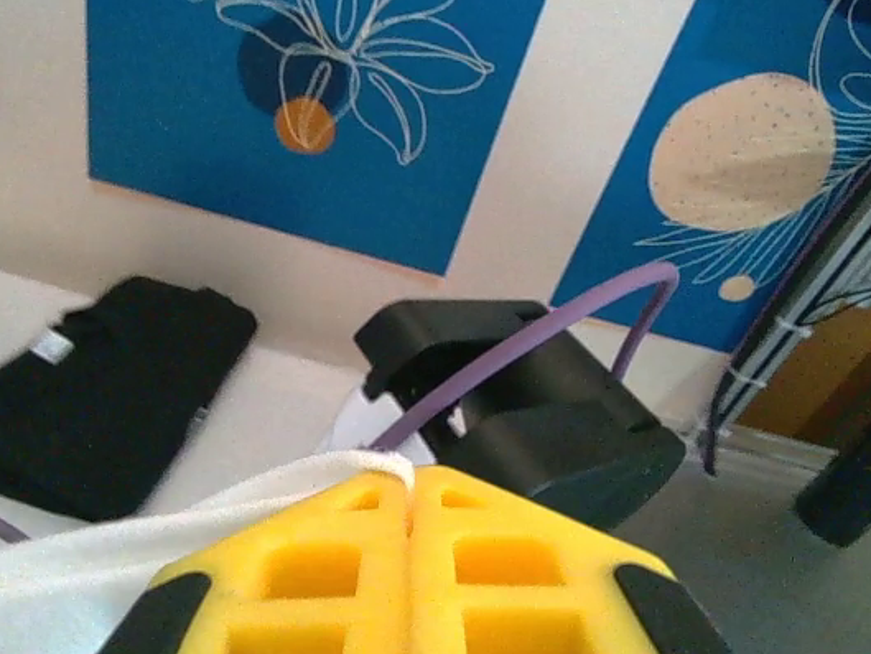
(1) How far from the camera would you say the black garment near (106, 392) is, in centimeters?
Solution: Approximately 59.3 centimeters.
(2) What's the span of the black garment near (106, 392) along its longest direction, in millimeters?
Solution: I'd guess 267 millimeters.
